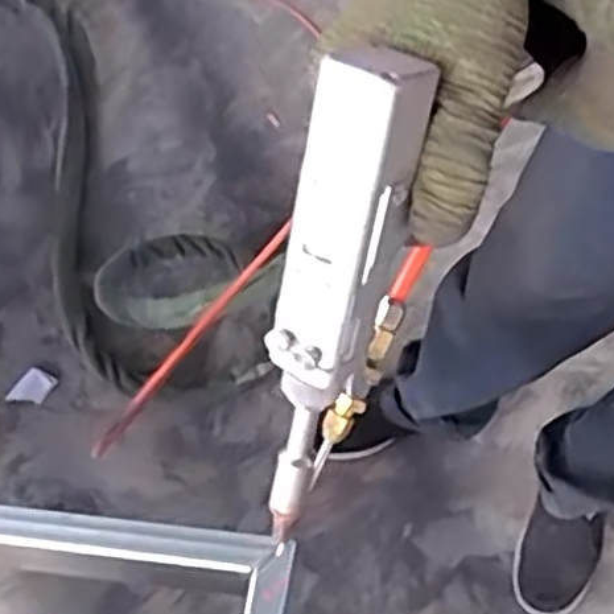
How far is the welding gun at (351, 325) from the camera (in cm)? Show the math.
Endpoints: (382, 50), (283, 538)
True size: about 21.4 cm
Apparent size = sqrt((382 - 283)^2 + (538 - 50)^2) = 498 px
Focal length: about 890 px
Distance = focal length * true size / apparent size = 890 * 21.4 / 498 = 38.2 cm
